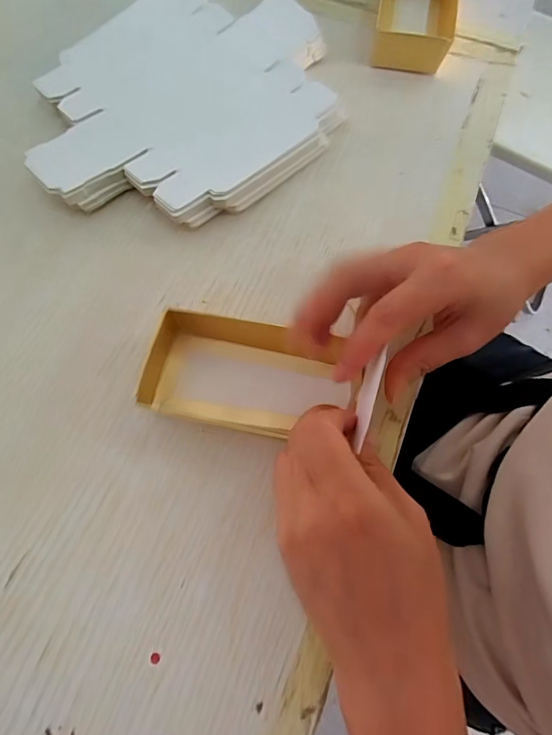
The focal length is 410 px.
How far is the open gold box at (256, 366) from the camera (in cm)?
24.1
